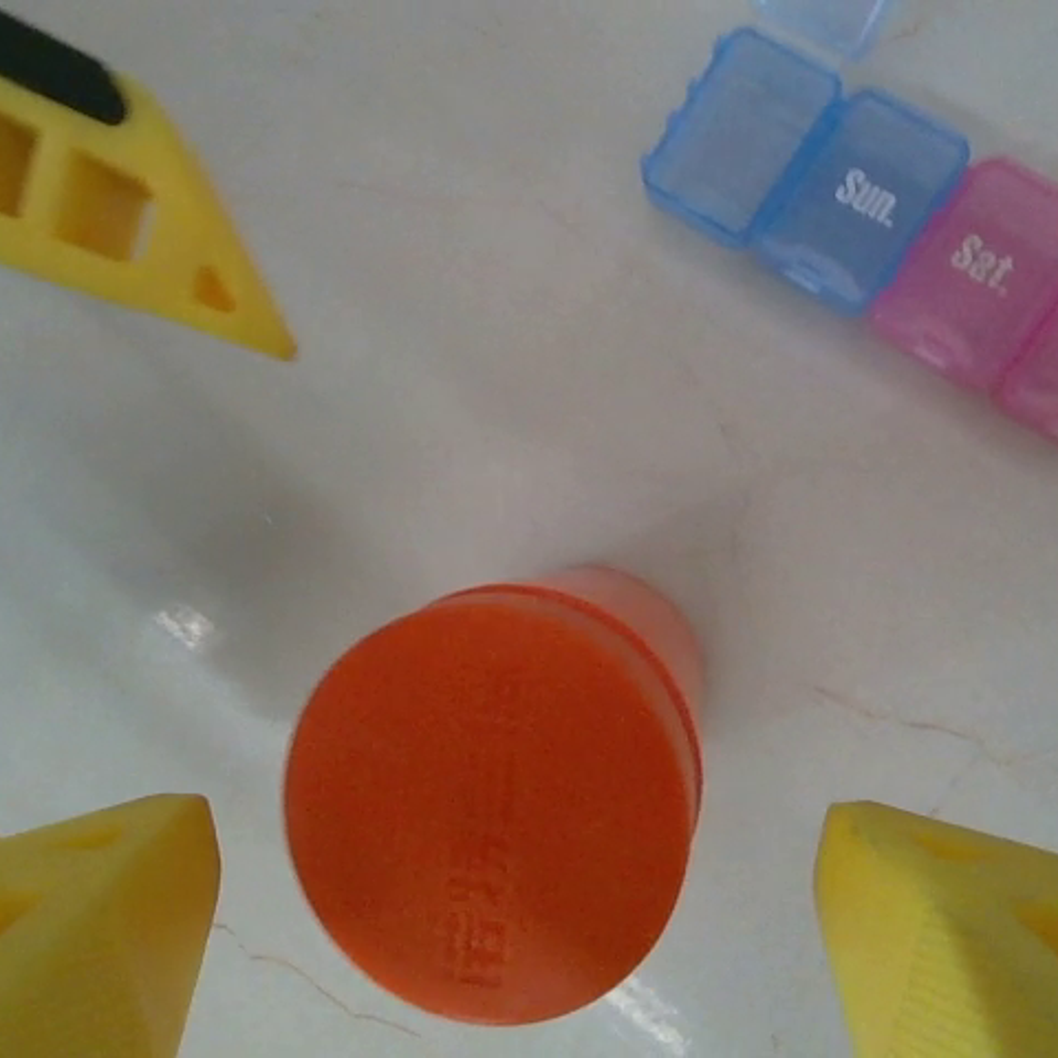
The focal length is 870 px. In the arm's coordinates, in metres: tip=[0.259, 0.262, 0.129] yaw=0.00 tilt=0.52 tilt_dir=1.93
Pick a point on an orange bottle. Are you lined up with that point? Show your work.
Orange bottle: pixel (490, 827)
Spot straight below the gripper: (527, 820)
Error right in the image ≈ -0.005 m
Error up in the image ≈ -0.001 m
Image right, in the arm's axes = (cos(yaw), sin(yaw)) = (cos(0.00), sin(0.00)) = (1.000, 0.000)
Image up, in the arm's axes = (-sin(yaw), cos(yaw)) = (0.000, 1.000)
Move = error right * image right + error up * image up = -0.005 * (1.000, 0.000) + (-0.001) * (0.000, 1.000) = (-0.005, -0.001) m
Goal = tip + move = (0.259, 0.262) + (-0.005, -0.001) = (0.254, 0.261) m
Distance to move = sqrt((-0.005)^2 + (-0.001)^2) = 0.005 m
Lined up (within 0.02 m)? 0.005 < 0.02, so yes
